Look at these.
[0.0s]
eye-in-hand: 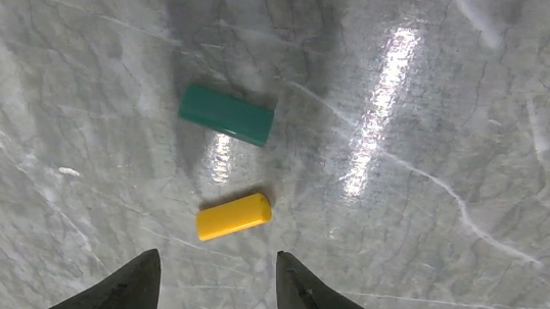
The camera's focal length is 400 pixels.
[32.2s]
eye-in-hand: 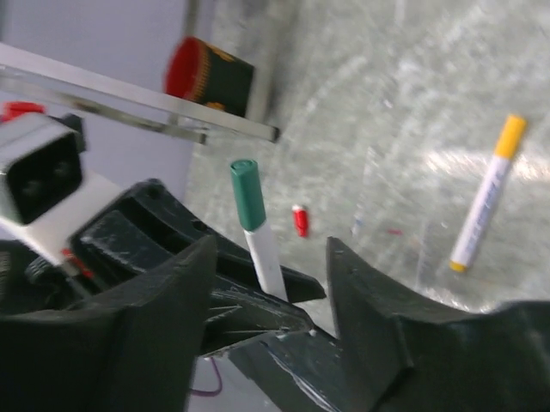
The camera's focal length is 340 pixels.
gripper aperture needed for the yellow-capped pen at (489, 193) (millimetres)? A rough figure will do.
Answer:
17 millimetres
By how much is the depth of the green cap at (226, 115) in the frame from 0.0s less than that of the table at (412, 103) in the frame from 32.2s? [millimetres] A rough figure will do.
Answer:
190 millimetres
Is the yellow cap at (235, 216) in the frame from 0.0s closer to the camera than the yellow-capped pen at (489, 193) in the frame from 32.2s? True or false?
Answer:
True
